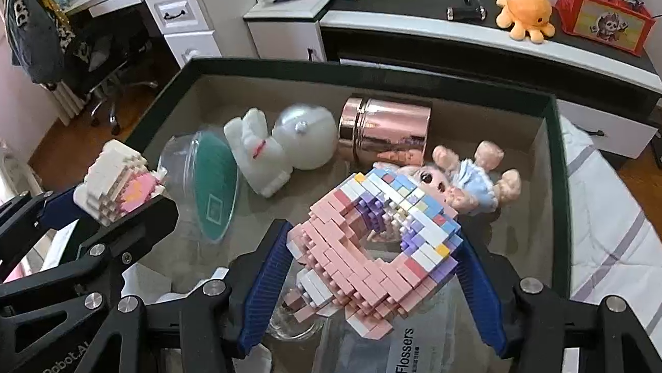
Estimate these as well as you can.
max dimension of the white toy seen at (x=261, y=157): 5.1 cm
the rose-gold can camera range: 17.9 cm
